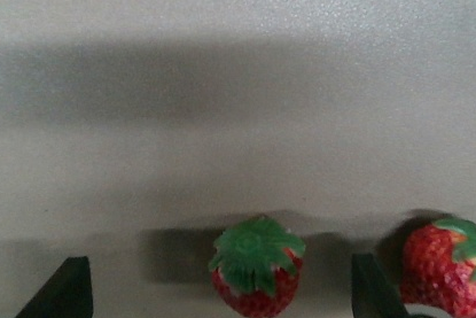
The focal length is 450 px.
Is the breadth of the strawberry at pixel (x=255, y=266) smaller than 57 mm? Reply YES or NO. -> YES.
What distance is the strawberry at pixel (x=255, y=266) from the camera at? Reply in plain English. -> 139 mm, roughly.
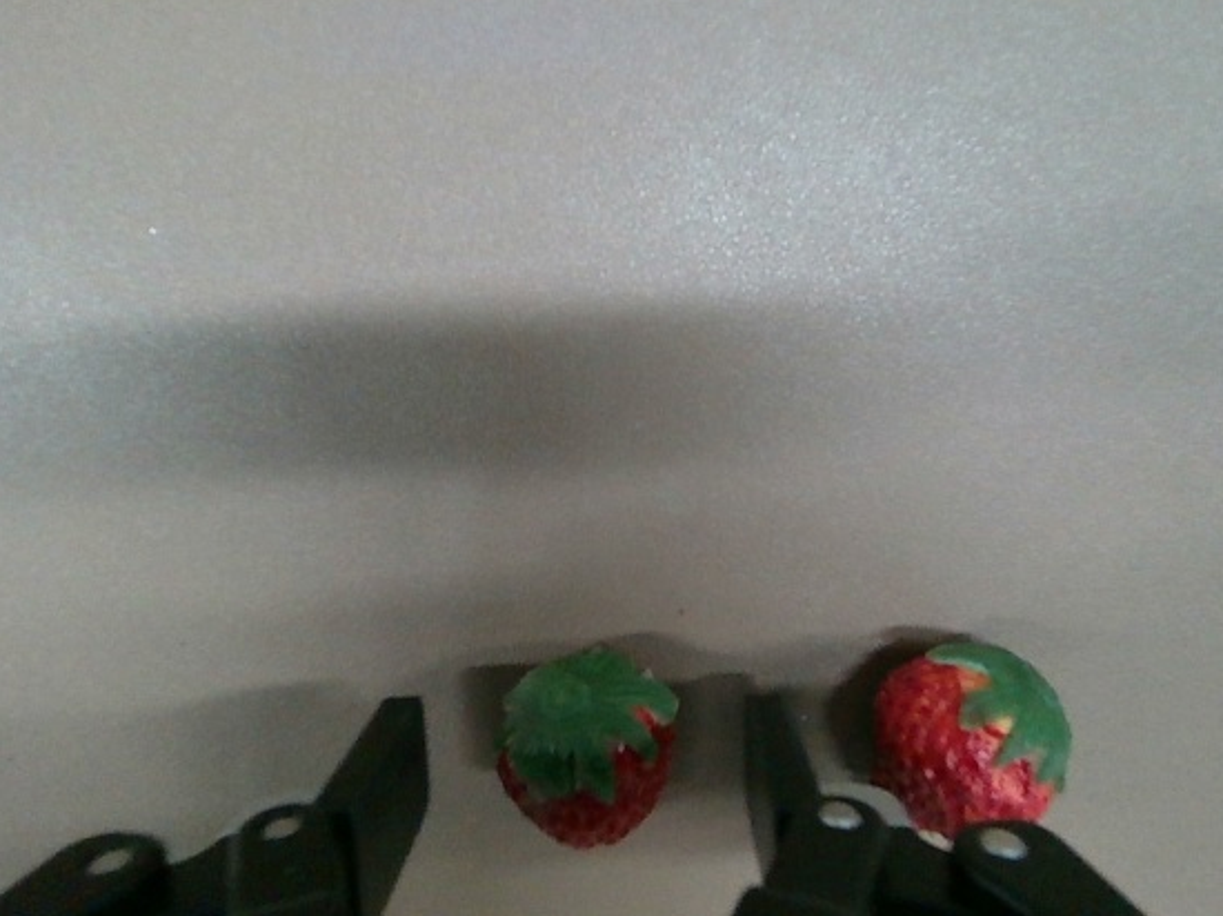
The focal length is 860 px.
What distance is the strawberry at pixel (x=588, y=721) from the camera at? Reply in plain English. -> 140 mm, roughly.
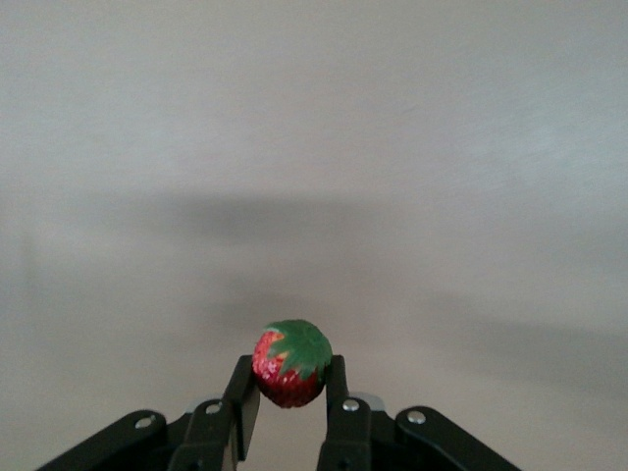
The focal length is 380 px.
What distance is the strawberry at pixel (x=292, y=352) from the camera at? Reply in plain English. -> 134 mm, roughly.
